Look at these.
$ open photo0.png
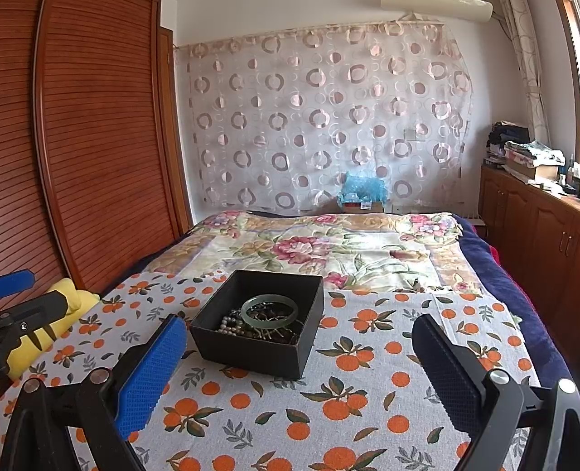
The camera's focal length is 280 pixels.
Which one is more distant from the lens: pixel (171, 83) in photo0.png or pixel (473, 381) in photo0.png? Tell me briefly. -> That would be pixel (171, 83) in photo0.png.
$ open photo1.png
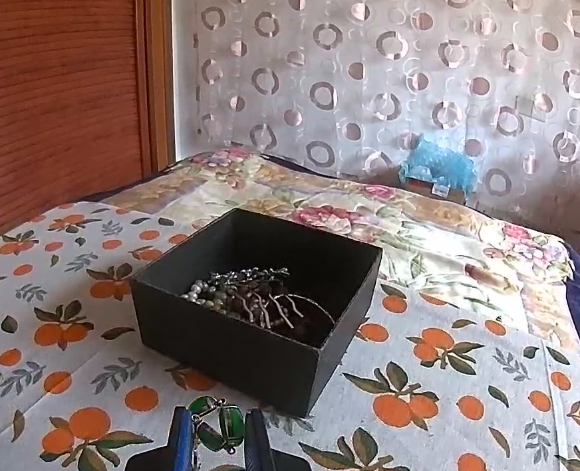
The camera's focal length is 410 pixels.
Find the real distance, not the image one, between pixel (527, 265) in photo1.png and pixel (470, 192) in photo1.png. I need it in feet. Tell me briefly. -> About 2.8 feet.
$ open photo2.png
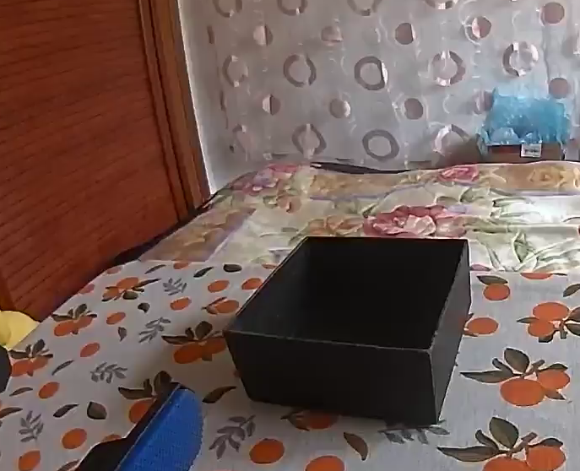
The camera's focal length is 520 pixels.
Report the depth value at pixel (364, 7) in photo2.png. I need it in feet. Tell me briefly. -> Depth: 6.6 feet.
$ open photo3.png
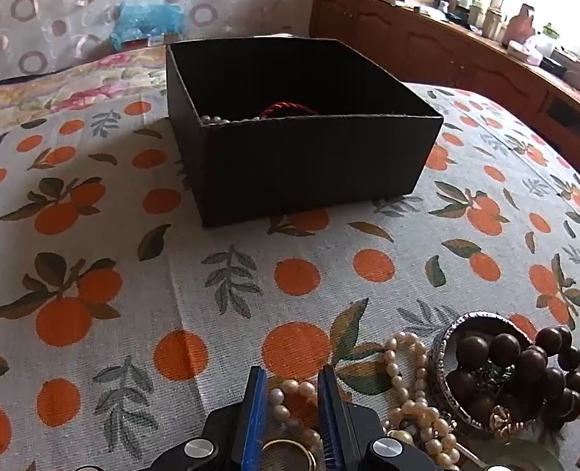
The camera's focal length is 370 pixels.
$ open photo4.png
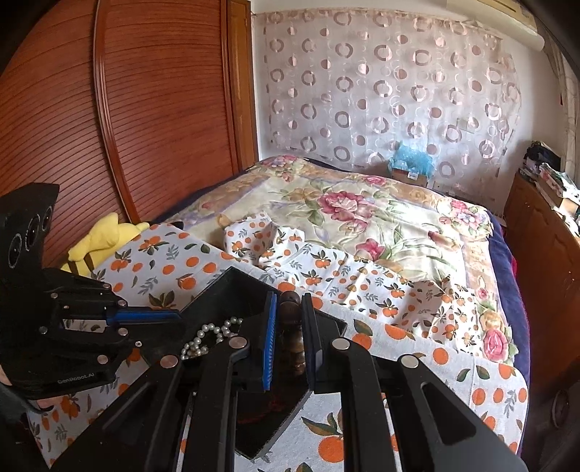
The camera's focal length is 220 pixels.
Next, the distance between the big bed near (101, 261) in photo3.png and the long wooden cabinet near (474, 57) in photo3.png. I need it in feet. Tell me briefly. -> Looks like 4.9 feet.
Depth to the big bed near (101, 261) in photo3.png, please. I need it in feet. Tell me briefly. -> Depth: 0.5 feet.
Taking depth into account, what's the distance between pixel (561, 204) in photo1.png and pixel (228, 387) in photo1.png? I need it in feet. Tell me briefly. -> Best guess: 6.9 feet.
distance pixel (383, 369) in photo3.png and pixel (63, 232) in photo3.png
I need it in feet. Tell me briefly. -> Around 0.5 feet.
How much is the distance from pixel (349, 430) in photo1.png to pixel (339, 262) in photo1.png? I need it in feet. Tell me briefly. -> That's roughly 0.4 feet.
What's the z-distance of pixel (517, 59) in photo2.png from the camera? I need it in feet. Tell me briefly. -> Depth: 6.1 feet.
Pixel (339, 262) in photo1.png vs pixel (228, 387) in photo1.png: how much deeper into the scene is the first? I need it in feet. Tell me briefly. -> Pixel (339, 262) in photo1.png is farther by 0.2 feet.
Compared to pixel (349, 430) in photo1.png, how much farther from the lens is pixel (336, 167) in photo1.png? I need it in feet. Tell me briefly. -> 6.4 feet.
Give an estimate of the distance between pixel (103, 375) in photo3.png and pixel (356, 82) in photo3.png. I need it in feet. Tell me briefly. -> roughly 0.8 feet
